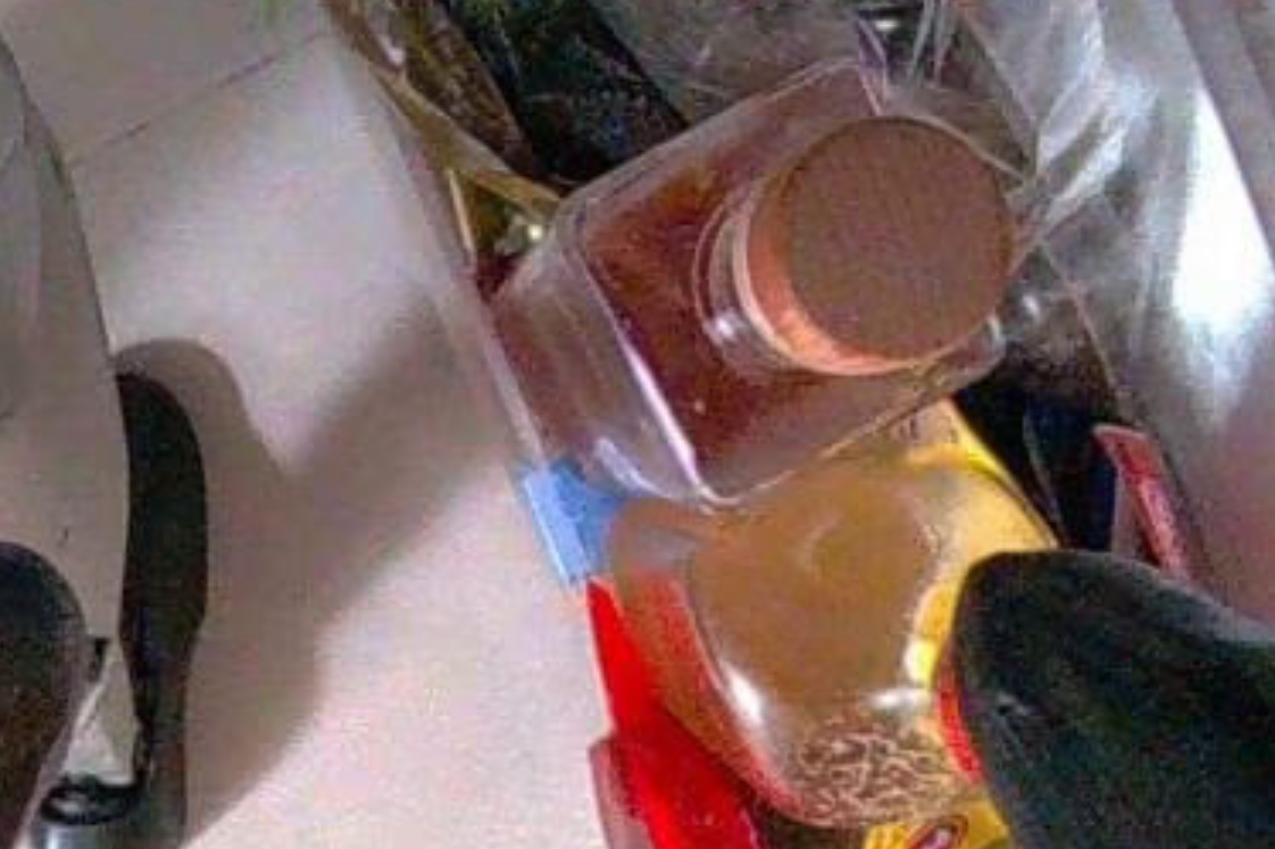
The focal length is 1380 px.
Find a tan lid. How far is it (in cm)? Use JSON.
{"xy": [874, 250], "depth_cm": 18.9}
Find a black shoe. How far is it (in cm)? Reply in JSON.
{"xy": [103, 837], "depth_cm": 58.0}
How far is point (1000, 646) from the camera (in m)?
0.097
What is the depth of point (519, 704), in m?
0.594
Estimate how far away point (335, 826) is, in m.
0.591
